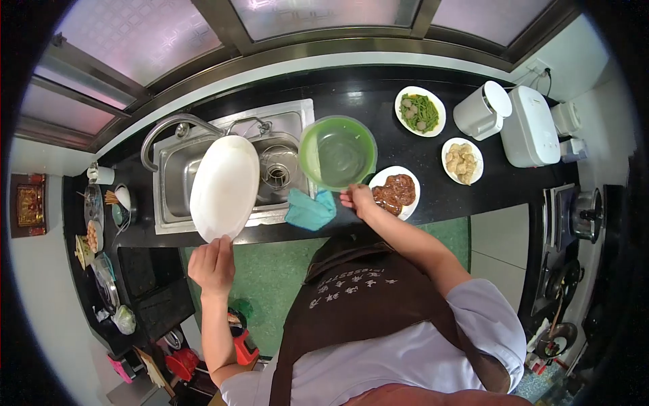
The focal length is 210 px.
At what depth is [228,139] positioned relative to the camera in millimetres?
359

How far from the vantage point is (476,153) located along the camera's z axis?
2.111 ft

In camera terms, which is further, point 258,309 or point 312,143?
point 258,309

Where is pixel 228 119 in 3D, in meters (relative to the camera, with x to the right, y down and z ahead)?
(-0.373, -0.319, 0.704)

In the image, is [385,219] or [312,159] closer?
[385,219]

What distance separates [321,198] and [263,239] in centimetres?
26.1

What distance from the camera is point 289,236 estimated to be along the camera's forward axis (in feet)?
2.448

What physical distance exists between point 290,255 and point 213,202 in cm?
119.1

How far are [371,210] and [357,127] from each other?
1.039 feet

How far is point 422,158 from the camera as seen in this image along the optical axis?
0.682m

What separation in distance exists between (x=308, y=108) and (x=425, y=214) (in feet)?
1.854

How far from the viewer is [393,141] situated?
70.5 cm

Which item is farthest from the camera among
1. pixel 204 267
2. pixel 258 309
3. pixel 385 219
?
pixel 258 309

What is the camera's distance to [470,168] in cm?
60.4

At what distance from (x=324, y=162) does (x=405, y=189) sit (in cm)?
29.1

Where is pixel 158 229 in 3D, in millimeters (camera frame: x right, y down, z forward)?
(-775, 130, 735)

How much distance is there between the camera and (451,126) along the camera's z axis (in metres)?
0.683

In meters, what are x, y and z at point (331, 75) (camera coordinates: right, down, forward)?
(0.026, -0.465, 0.666)

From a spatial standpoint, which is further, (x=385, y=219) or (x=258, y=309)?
(x=258, y=309)

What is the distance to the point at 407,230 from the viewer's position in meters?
0.433

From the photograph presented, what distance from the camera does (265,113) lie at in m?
0.724

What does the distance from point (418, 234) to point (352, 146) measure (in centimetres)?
39.6

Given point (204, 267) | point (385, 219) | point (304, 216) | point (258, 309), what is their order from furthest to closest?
point (258, 309) > point (304, 216) > point (385, 219) > point (204, 267)
